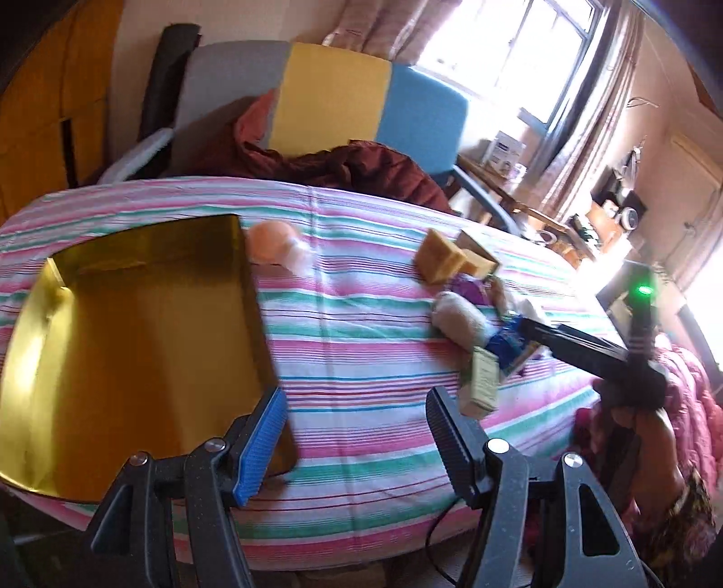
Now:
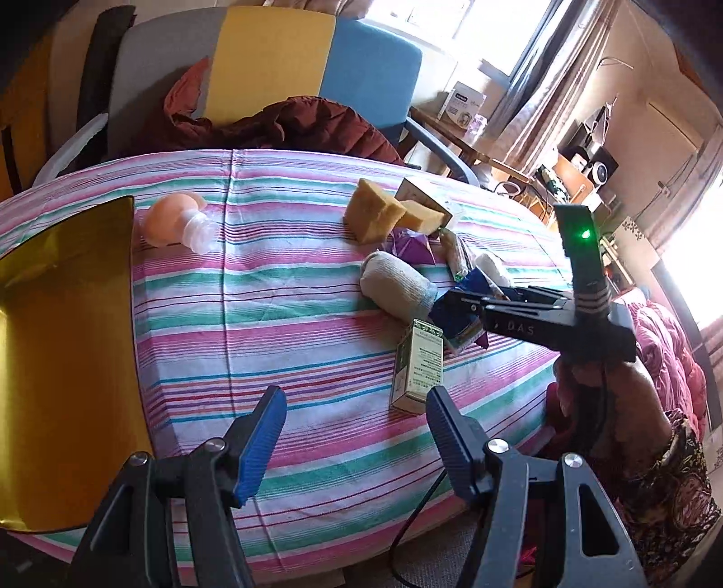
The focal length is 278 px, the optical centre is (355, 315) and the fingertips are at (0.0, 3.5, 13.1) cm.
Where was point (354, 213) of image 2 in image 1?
[423, 258]
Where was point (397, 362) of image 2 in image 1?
[461, 380]
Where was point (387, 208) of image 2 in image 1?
[453, 256]
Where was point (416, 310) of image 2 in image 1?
[477, 341]
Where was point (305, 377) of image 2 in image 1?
[391, 385]
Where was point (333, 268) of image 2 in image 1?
[409, 302]
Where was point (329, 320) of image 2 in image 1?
[408, 343]
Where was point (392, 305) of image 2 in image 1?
[458, 335]
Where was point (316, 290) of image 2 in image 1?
[397, 318]
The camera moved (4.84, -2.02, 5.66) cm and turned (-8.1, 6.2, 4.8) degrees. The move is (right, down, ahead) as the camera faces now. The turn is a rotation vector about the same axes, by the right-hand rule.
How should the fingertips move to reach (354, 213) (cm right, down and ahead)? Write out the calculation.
In image 1: (423, 258)
Lens distortion: too large to triangulate
Depth by eye ≈ 32.4 cm
Right of the camera ≈ -0.2 cm
Down from the camera ≈ -12.5 cm
From the fingertips = (right, down, depth) − fingertips = (-0.2, -12.5, 32.4) − (0.0, 3.5, 13.1) = (-0.2, -16.0, 19.3) cm
Between the fingers? no
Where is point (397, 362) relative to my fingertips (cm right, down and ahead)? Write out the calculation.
In image 1: (461, 380)
Lens distortion: too large to triangulate
Depth by eye ≈ 23.1 cm
Right of the camera = (x − centre x) × depth ÷ focal length = (397 − 355) × 23.1 ÷ 278 = 3.5 cm
Down from the camera = (y − centre y) × depth ÷ focal length = (362 − 315) × 23.1 ÷ 278 = 3.9 cm
From the fingertips = (right, down, depth) − fingertips = (3.5, 3.9, 23.1) − (0.0, 3.5, 13.1) = (3.5, 0.4, 10.0) cm
Between the fingers? no
